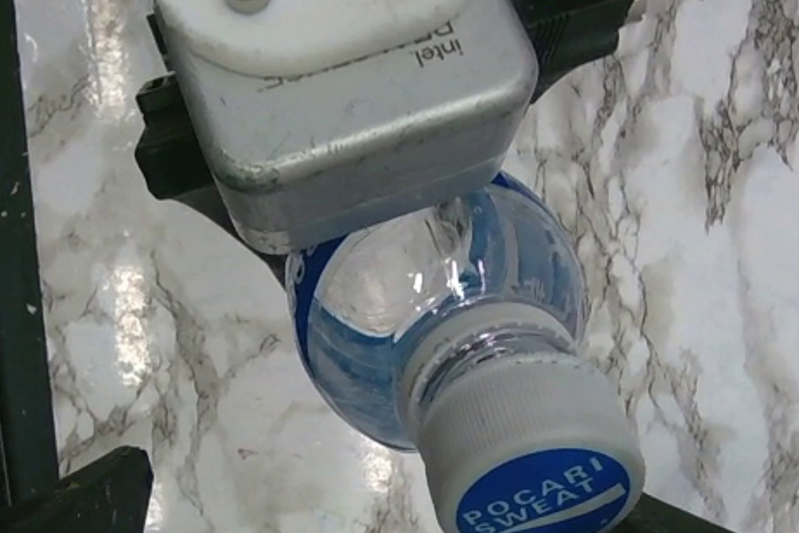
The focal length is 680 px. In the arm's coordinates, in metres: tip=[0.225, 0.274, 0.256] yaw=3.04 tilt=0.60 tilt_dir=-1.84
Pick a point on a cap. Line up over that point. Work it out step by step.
Cap: at (542, 464)
Where the gripper would land: (307, 287)
Offset right in the picture ≈ 0.023 m
Offset up in the picture ≈ 0.021 m, ignoring height (the point only appears below the landing spot because of the viewpoint)
Picture right, in the arm's axes = (cos(yaw), sin(yaw)) = (cos(3.04), sin(3.04)) = (-0.995, 0.101)
Picture up, in the arm's axes = (-sin(yaw), cos(yaw)) = (-0.101, -0.995)
Move = offset right × picture right + offset up × picture up = 0.023 × (-0.995, 0.101) + 0.021 × (-0.101, -0.995) = (-0.025, -0.019) m
New position = tip + move = (0.225, 0.274) + (-0.025, -0.019) = (0.200, 0.255) m
Distance to move = √((-0.025)² + (-0.019)²) = 0.031 m
Already lined up (within 0.02 m)? 0.031 ≥ 0.02, so no
